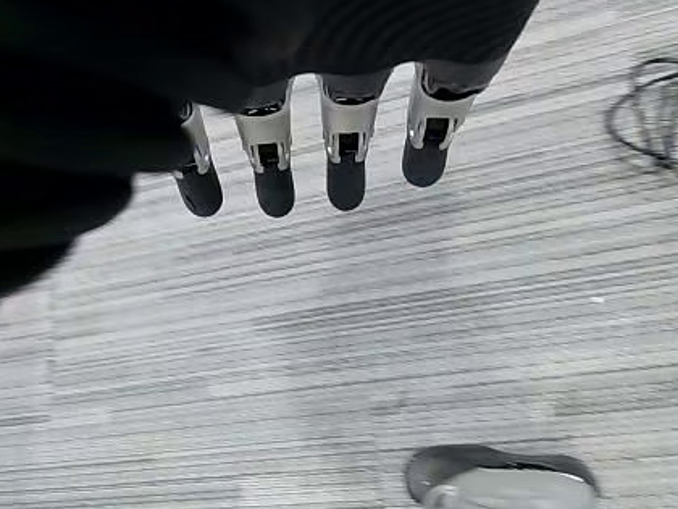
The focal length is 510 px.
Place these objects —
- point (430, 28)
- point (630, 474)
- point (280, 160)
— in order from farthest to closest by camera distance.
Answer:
point (630, 474)
point (280, 160)
point (430, 28)

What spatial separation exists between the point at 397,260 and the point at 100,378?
43.3 centimetres

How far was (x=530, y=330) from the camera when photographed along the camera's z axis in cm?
58.2

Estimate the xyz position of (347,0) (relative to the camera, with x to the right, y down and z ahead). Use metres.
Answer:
(0.001, -0.036, 0.072)

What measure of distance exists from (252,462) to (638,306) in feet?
1.539

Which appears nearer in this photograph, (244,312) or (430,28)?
(430,28)

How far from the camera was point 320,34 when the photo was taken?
8.1 centimetres

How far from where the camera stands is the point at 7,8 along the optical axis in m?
0.091

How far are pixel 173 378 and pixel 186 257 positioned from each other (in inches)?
6.28

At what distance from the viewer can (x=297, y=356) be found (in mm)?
634

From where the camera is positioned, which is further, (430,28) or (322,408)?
(322,408)

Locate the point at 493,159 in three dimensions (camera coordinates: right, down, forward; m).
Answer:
(0.176, -0.111, 0.597)

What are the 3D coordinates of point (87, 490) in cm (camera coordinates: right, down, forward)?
(-33.7, 31.5, 67.7)

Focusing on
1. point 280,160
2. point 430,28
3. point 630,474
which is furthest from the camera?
point 630,474

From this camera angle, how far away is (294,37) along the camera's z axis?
0.079 m

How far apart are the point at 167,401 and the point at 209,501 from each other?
5.21 inches

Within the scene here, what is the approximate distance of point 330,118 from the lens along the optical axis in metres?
0.156

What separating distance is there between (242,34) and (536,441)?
0.597m

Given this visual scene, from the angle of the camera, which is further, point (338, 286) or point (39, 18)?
point (338, 286)

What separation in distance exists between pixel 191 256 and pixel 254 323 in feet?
0.410

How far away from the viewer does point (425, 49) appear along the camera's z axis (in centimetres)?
8.8

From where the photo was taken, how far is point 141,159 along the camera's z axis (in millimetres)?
80

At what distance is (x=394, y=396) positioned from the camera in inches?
23.99
